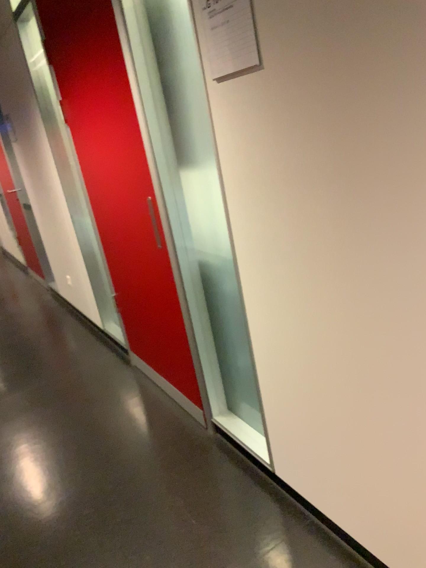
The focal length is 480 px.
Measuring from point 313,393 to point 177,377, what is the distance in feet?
3.65

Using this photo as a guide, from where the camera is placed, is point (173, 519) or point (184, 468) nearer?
point (173, 519)

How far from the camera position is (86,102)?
2234 mm

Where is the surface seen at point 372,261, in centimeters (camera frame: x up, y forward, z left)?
(4, 105, -36)

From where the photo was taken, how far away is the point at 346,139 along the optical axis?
1.00 metres

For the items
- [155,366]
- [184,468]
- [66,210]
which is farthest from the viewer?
[66,210]

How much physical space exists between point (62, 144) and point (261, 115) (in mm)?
2092

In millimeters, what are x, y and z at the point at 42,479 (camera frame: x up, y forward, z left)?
(-921, 2172, 776)

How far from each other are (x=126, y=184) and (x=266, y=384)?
109cm

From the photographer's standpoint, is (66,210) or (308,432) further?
(66,210)

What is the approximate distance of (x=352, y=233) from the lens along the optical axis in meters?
1.07

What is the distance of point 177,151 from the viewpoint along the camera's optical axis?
6.09 feet

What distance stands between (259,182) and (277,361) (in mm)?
583

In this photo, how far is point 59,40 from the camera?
2227mm

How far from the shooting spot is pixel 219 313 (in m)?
1.99

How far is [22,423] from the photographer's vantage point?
264 centimetres

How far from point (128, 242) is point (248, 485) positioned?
1.24 metres

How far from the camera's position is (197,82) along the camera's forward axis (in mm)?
1593

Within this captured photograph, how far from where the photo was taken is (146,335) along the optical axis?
2.59 meters

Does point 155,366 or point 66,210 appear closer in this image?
point 155,366

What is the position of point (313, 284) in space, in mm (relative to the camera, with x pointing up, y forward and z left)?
(-16, 1251, -265)

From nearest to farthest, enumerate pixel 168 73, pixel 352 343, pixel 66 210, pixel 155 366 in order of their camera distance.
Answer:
1. pixel 352 343
2. pixel 168 73
3. pixel 155 366
4. pixel 66 210

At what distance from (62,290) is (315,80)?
373 cm
